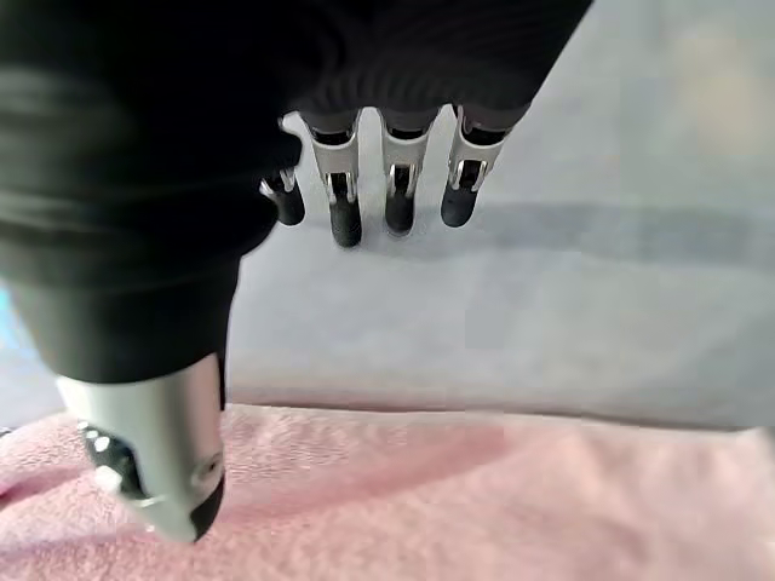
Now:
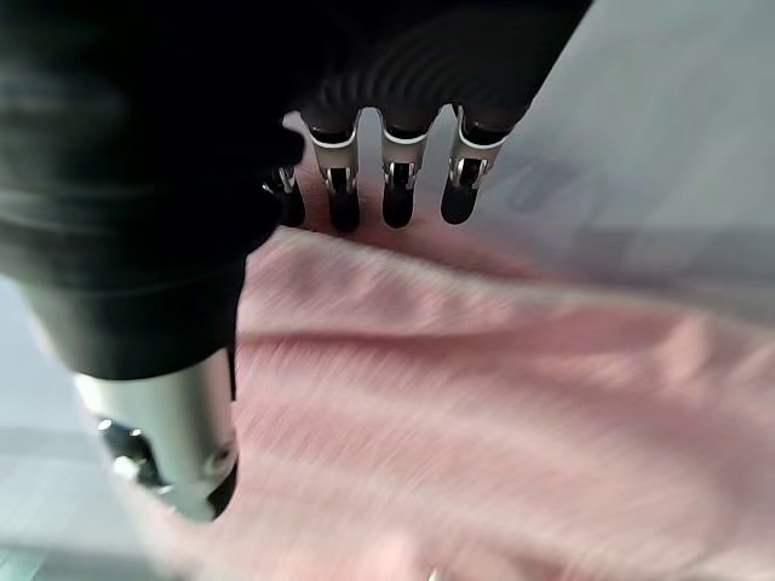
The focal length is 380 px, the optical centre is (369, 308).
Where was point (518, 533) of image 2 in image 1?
out of view
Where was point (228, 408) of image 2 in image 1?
on the gripper
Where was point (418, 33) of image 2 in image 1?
on the gripper
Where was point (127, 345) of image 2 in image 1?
on the gripper
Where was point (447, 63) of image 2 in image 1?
on the gripper
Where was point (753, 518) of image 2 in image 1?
out of view
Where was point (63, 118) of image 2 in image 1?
on the gripper
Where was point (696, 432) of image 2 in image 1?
out of view
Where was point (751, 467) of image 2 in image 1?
out of view
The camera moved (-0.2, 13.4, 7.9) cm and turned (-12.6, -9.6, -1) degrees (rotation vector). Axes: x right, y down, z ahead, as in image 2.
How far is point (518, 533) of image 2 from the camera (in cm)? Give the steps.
Same point in image 1: out of view, so can't triangulate
Depth ≈ 20.5 cm
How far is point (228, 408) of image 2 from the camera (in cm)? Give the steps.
Same point in image 1: it moves with the camera, so can't triangulate
Depth ≈ 8.2 cm
